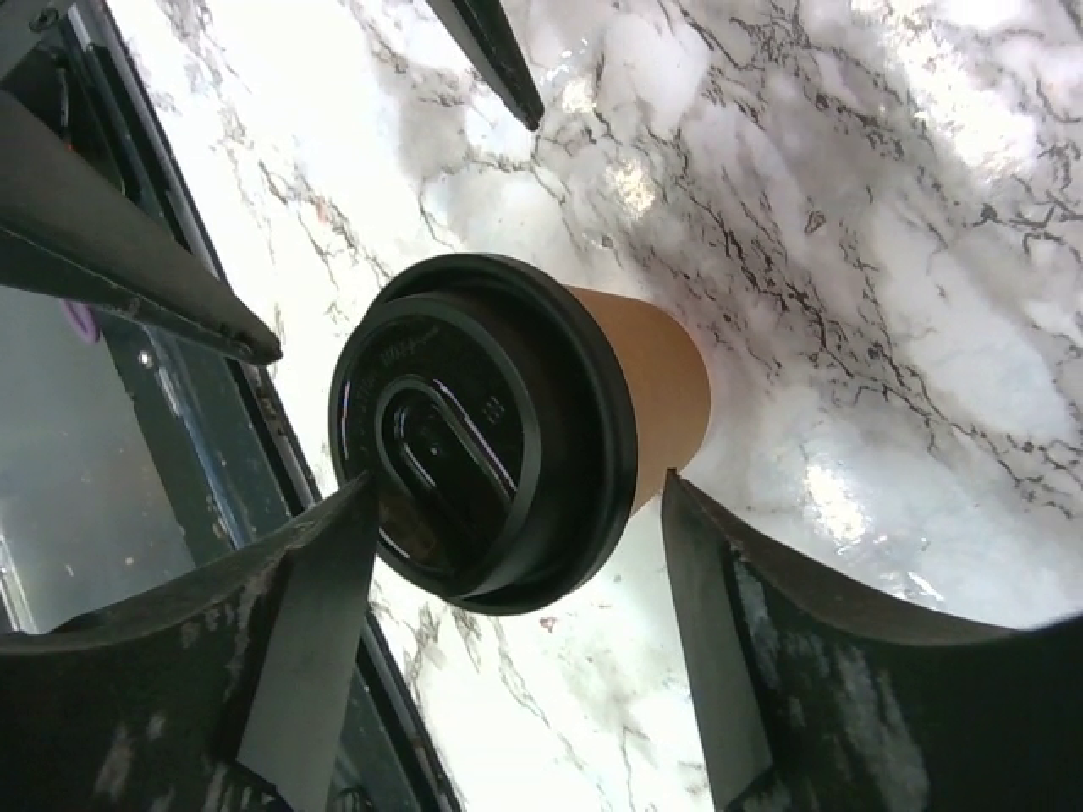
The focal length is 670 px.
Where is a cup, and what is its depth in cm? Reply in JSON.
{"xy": [516, 406], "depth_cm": 13.5}
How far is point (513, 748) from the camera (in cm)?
30.2
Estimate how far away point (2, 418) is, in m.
0.638
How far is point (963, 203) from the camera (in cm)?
17.3
